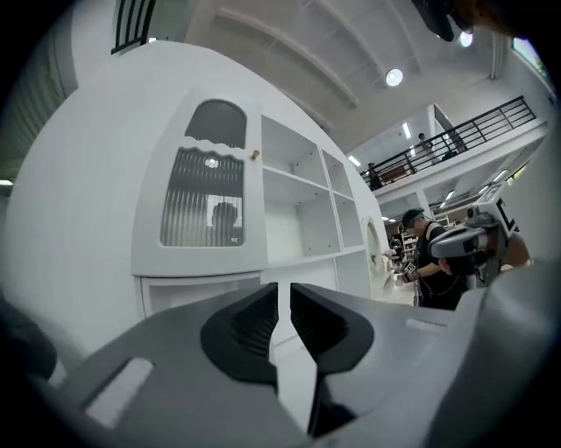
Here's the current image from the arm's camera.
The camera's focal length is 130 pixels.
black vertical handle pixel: no black vertical handle in this image
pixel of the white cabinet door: (202, 202)
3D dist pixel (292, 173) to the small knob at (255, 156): 51.9 centimeters
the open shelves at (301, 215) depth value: 76.1 centimeters
